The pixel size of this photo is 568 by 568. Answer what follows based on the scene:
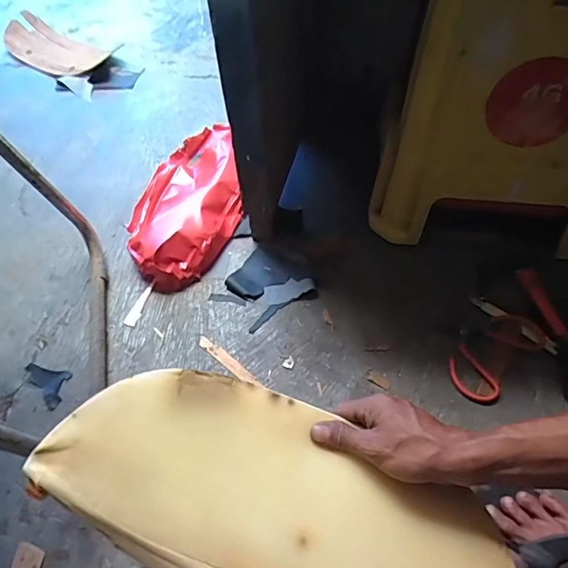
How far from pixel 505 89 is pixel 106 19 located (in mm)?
1298

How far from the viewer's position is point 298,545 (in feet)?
1.26

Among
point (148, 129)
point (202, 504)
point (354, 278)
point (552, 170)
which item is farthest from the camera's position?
point (148, 129)

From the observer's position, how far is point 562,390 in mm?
649

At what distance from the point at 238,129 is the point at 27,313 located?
44.7 cm

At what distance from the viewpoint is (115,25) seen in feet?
4.81

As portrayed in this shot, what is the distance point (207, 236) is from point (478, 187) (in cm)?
42.5

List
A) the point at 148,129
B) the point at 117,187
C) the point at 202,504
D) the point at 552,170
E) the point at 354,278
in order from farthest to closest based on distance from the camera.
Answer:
the point at 148,129 → the point at 117,187 → the point at 354,278 → the point at 552,170 → the point at 202,504

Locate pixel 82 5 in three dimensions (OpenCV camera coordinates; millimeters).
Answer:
(-607, -840, 1484)

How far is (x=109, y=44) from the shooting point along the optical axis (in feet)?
4.84

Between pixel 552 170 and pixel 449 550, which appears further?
pixel 552 170

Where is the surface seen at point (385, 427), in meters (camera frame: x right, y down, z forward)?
(0.090, 0.127, 0.418)

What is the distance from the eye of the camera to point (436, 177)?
28.05 inches

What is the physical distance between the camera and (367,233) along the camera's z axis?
0.82 meters

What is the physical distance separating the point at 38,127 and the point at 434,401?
38.35 inches

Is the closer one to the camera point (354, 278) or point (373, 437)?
point (373, 437)

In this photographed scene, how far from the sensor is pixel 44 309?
777 millimetres

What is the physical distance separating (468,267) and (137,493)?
1.988 feet

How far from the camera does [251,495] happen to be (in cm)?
39.7

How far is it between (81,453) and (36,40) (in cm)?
118.8

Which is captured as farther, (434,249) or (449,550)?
(434,249)

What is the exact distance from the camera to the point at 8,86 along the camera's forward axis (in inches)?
44.29

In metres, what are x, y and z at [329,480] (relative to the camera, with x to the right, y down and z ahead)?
(0.040, 0.174, 0.419)
